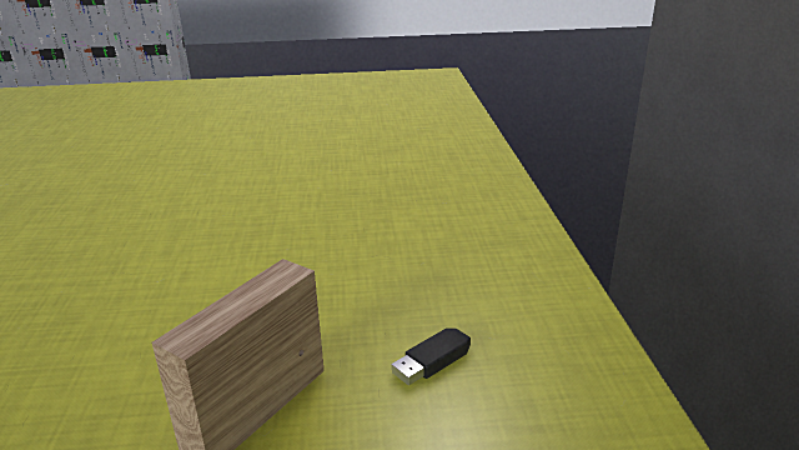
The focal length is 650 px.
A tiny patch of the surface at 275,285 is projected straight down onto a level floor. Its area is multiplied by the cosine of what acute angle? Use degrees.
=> 0 degrees
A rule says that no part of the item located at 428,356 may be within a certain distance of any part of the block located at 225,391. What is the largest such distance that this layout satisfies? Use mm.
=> 39 millimetres
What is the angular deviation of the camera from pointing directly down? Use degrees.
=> 62 degrees
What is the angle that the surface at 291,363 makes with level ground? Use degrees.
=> 90 degrees
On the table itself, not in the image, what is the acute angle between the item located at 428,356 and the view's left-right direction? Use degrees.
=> 41 degrees
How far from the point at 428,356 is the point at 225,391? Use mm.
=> 115 millimetres
